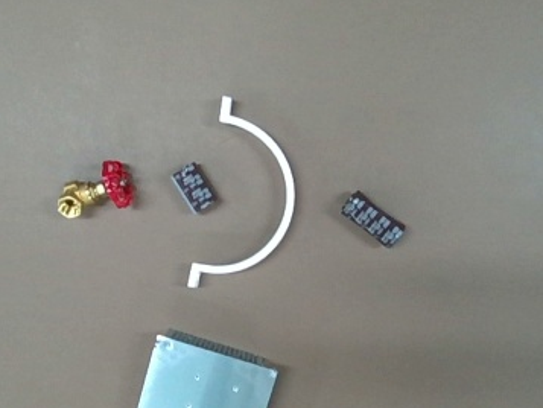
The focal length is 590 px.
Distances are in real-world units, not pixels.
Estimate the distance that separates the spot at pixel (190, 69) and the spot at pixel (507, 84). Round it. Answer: 32 cm
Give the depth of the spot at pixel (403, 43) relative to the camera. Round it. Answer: 63 cm
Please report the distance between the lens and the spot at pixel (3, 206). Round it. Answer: 63 cm
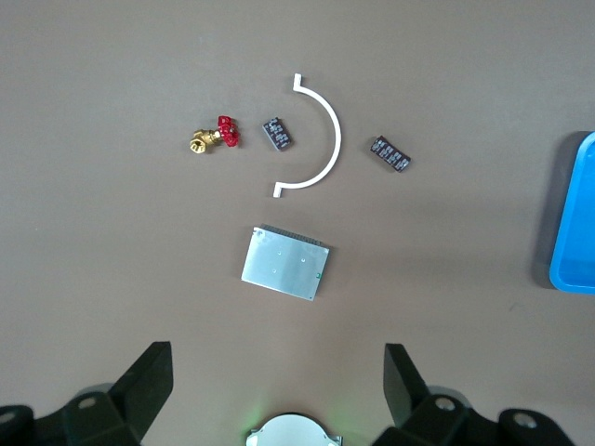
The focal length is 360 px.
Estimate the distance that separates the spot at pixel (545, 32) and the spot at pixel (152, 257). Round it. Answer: 74 cm
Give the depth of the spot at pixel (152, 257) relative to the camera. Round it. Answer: 66 cm
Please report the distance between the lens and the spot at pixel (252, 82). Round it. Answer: 58 cm
